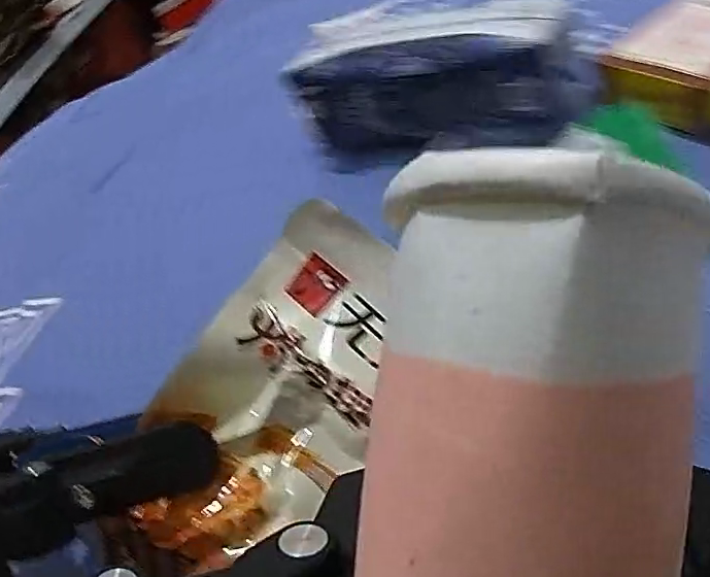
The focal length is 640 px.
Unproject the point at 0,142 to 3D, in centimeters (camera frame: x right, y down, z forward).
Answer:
(-86.8, -32.3, 131.9)

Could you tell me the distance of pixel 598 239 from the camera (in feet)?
0.200

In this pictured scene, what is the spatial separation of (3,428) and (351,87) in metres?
0.248

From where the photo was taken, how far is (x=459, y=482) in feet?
0.204

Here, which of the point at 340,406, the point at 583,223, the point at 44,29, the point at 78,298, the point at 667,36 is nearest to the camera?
the point at 583,223

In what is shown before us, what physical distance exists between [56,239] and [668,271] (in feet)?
1.457

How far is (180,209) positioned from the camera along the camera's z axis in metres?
0.353

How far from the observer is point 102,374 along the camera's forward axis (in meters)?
0.280

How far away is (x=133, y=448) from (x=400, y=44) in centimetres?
18.1

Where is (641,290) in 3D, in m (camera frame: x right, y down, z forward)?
(0.030, 0.000, 0.062)

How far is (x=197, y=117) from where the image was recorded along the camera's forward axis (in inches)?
17.80

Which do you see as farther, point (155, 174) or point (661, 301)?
point (155, 174)

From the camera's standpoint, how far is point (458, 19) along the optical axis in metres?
0.248

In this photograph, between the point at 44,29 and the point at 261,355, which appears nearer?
the point at 261,355

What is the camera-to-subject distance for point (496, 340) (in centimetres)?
6.3

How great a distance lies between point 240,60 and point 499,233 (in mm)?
488

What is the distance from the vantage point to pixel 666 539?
6.1 centimetres

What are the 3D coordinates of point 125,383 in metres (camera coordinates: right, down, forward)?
(-0.103, 0.041, 0.266)

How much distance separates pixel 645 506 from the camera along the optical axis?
60mm

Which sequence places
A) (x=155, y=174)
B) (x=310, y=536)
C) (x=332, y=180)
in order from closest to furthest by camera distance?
(x=310, y=536) < (x=332, y=180) < (x=155, y=174)

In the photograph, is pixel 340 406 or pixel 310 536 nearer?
pixel 310 536

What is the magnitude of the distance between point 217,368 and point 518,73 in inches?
5.75
